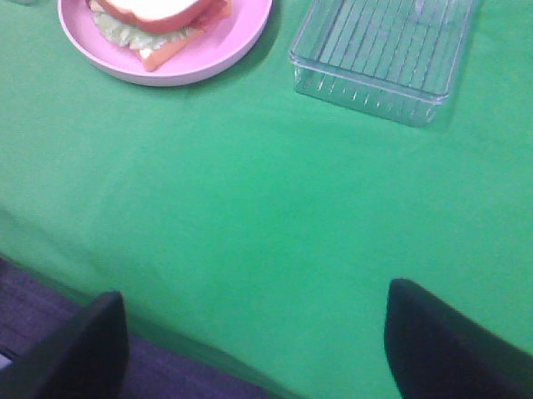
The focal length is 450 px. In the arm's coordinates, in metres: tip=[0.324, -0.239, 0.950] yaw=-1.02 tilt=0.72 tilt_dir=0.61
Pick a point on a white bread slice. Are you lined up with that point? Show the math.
White bread slice: at (152, 15)
Going straight down, the gripper lands at: (257, 347)
Error right in the image ≈ -0.088 m
Error up in the image ≈ 0.278 m
Image right, in the arm's axes = (cos(yaw), sin(yaw)) = (cos(-1.02), sin(-1.02)) = (0.523, -0.852)
Image up, in the arm's axes = (-sin(yaw), cos(yaw)) = (0.852, 0.523)
Move = error right × image right + error up × image up = -0.088 × (0.523, -0.852) + 0.278 × (0.852, 0.523) = (0.191, 0.220) m
Goal = tip + move = (0.324, -0.239) + (0.191, 0.220) = (0.515, -0.019) m
Distance to move = √(0.191² + 0.220²) = 0.291 m
Lined up (within 0.02 m)? 0.291 ≥ 0.02, so no
